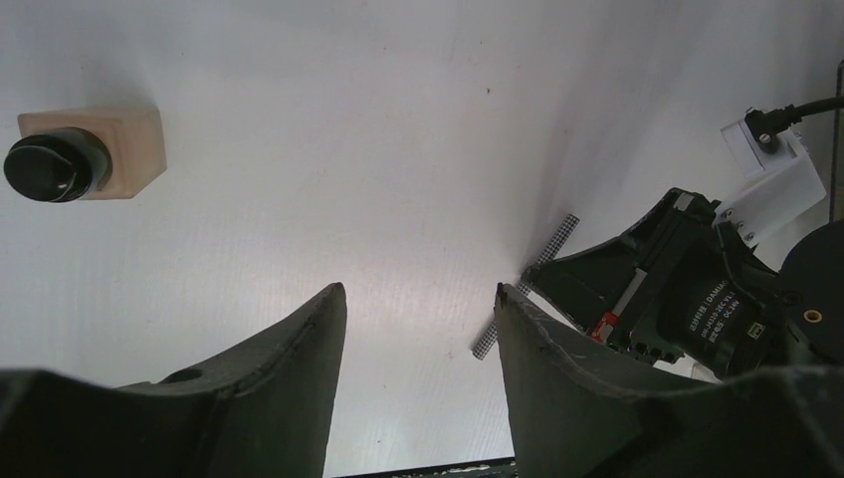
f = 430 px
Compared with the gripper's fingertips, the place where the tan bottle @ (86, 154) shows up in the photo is higher.
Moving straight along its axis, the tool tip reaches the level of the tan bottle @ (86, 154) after 3.0 centimetres.
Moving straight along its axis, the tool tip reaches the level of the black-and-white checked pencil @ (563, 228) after 13.0 centimetres.
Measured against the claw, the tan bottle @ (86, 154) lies left.
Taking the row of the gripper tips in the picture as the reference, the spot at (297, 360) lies below it.
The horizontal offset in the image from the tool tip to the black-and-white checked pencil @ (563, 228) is 10.7 centimetres right.
